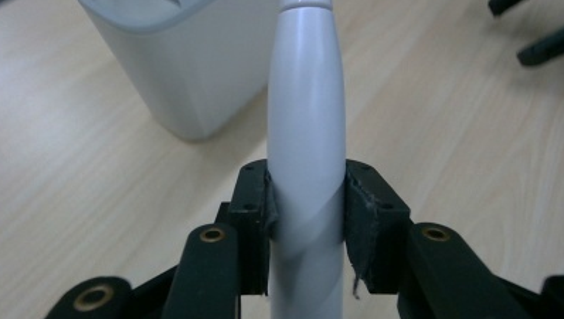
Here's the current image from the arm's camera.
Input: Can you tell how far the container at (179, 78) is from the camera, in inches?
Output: 7.5
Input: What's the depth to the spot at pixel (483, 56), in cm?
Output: 30.8
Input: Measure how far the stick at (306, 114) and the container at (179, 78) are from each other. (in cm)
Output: 13.3
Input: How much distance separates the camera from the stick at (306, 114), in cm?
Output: 8.5
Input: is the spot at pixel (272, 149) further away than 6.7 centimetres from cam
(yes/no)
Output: yes
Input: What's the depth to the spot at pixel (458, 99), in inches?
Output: 11.0
